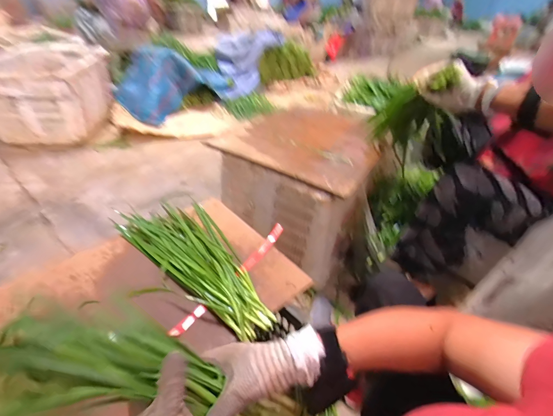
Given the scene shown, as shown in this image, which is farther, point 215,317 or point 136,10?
point 136,10

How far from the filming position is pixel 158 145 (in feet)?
5.480

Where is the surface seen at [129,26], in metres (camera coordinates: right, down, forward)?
(-1.130, -1.389, 2.260)

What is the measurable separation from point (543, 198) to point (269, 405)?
2.545 ft

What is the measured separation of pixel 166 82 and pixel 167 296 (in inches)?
71.39

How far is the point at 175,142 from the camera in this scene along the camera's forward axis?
1.674 meters

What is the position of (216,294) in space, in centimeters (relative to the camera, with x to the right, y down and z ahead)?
(-11.0, 15.9, 54.3)

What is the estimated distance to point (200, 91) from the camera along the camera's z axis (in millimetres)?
2122

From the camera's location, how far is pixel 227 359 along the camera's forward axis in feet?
1.164

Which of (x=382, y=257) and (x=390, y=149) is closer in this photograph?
(x=382, y=257)

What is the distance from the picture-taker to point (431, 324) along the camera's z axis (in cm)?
36.5

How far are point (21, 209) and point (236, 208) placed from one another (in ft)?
2.996

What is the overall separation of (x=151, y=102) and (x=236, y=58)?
92.1 cm

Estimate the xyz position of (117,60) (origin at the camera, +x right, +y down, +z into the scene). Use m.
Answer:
(-1.202, -1.118, 2.231)

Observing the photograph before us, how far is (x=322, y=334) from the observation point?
373mm

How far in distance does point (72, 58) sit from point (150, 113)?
778 millimetres

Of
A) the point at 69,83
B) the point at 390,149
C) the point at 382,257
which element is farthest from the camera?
the point at 69,83

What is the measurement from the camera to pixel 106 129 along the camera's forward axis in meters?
1.798

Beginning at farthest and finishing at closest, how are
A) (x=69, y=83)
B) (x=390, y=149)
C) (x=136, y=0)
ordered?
(x=136, y=0) → (x=69, y=83) → (x=390, y=149)

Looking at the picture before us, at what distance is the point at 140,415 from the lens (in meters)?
0.294

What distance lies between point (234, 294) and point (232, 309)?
0.029 metres

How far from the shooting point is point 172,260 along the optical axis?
23.80 inches

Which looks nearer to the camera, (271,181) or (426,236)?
(426,236)
